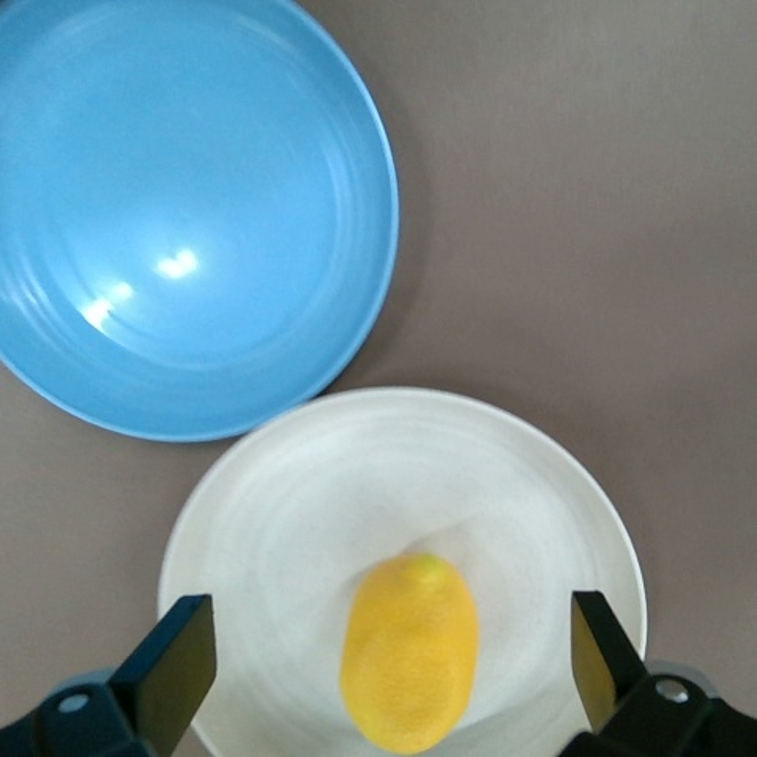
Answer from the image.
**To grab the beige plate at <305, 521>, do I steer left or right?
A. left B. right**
A

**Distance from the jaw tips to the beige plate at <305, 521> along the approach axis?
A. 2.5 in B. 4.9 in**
B

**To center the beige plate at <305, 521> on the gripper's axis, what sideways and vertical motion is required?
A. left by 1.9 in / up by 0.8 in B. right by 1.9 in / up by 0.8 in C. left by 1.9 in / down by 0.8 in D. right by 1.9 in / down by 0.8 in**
C

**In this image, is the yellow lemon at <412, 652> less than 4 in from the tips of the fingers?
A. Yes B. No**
A

